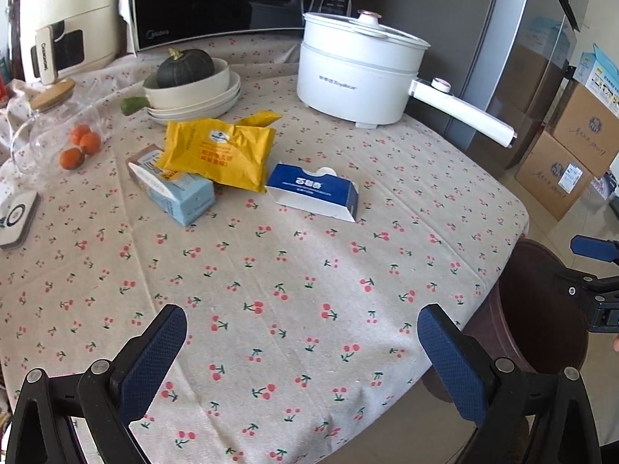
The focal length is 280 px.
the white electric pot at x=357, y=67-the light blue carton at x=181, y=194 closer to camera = light blue carton
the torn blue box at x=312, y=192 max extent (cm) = 10.5
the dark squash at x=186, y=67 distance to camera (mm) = 357
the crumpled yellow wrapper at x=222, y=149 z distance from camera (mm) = 293
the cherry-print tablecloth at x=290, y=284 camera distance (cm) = 25.6
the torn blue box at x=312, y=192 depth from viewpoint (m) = 0.297
